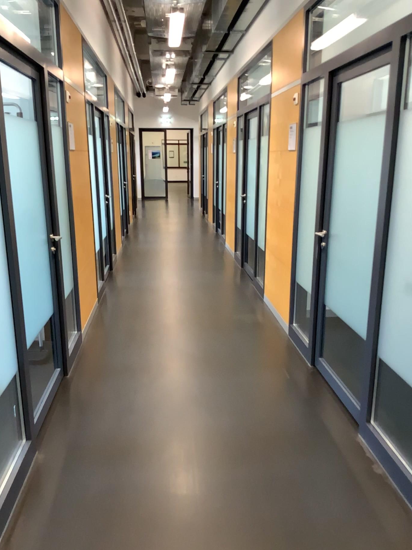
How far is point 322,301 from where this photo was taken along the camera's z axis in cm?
349

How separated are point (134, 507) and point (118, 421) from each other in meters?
0.75

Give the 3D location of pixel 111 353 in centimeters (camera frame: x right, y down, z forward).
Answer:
(-75, 63, 383)

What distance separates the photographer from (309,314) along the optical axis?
354 cm

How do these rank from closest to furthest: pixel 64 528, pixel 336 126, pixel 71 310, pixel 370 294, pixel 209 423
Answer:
pixel 64 528
pixel 370 294
pixel 209 423
pixel 336 126
pixel 71 310

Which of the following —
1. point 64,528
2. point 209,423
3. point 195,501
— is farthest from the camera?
point 209,423

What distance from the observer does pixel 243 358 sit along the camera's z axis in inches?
149

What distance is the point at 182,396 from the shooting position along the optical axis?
3.17 metres

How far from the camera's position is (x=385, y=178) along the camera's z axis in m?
2.34

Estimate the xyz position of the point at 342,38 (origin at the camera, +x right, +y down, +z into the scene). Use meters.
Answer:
(1.12, -1.94, 3.94)

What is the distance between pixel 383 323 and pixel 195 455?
3.93 feet

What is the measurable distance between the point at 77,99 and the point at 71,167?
2.01ft

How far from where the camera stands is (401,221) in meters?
2.29

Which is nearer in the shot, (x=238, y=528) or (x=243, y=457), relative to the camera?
(x=238, y=528)

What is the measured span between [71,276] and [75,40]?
197 cm

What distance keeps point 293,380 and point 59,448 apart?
5.34 ft

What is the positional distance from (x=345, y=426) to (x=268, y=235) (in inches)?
91.2

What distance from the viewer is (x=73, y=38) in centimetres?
395

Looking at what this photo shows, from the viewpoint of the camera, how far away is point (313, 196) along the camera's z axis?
3349 mm

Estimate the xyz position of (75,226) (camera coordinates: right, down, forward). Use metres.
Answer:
(-1.09, -0.41, 4.02)

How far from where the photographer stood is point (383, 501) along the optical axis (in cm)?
221

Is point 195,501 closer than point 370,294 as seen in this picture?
Yes

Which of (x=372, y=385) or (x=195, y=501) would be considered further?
(x=372, y=385)
